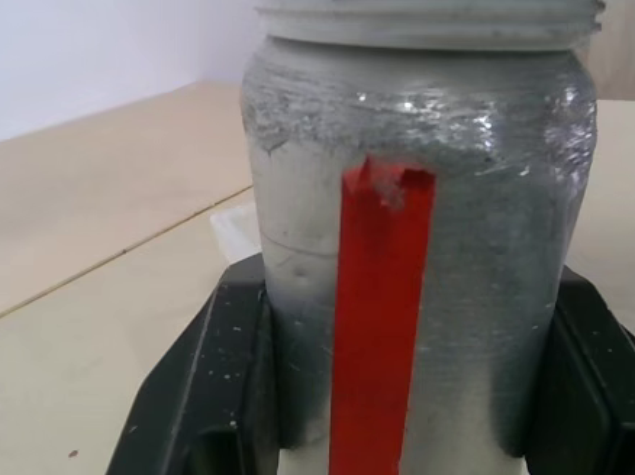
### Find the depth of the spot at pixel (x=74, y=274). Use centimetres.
around 36.4 cm

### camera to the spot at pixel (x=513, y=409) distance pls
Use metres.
around 0.073 m

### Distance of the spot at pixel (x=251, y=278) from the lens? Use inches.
around 3.1 in

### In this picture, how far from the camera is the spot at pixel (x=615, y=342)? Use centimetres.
around 6.8 cm

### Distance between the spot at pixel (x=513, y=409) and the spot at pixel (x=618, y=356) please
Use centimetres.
around 1.5 cm

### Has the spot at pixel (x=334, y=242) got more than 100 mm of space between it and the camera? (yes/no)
no

